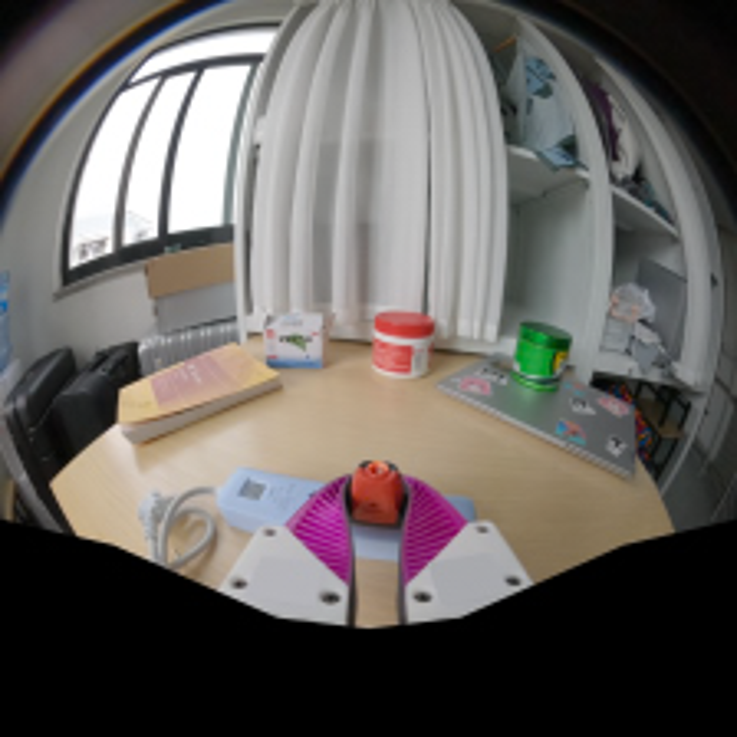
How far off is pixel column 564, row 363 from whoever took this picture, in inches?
Approximately 14.3 in.
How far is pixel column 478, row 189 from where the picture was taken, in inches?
It's about 15.5 in away.
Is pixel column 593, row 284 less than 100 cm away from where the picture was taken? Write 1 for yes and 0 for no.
1
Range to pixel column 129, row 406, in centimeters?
Pixel column 129, row 406 sits about 27.7 cm away.
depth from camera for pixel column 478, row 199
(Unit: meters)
The depth is 0.401 m.
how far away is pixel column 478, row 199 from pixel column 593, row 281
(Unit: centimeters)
I'd say 30.5 cm.
